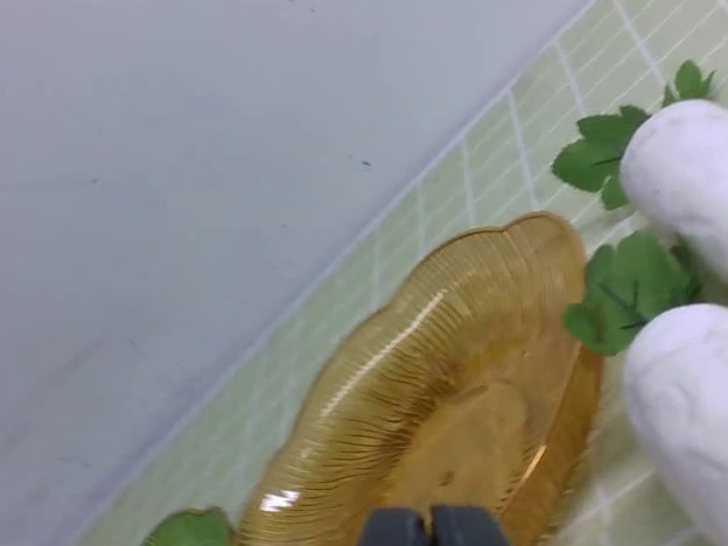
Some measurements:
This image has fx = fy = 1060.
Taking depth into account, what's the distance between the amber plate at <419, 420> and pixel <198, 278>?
37.5 centimetres
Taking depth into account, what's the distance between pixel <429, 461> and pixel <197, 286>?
40.8 centimetres
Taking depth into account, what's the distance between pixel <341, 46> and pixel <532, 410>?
38.7 centimetres
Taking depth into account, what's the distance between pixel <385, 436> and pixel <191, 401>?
42.3 centimetres
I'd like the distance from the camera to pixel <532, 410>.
46.3 centimetres
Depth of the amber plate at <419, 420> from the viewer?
53.7 centimetres
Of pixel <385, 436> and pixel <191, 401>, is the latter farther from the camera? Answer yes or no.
yes
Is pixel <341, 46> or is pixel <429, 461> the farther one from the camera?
pixel <341, 46>
